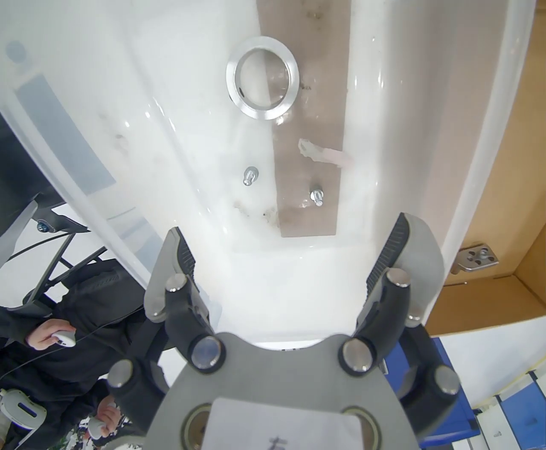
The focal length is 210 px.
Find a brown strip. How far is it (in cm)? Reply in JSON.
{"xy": [307, 127], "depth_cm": 16.7}
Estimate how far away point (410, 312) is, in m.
0.076
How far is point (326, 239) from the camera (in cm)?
23.8
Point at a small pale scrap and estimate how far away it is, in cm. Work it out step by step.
Pixel: (326, 155)
Edge pixels: (298, 146), (352, 164)
Apparent span = √((352 − 298)² + (164 − 146)²) = 57 px
True span ≈ 5.1 cm
Distance = focal length × true span / apparent span = 210 × 5.1 / 57 = 18.8 cm
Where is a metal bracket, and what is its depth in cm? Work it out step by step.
Pixel: (474, 258)
Edge pixels: (468, 247), (476, 270)
Apparent span = √((476 − 468)² + (270 − 247)²) = 24 px
True span ≈ 2.7 cm
Distance = focal length × true span / apparent span = 210 × 2.7 / 24 = 23.6 cm
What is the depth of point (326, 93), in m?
0.153
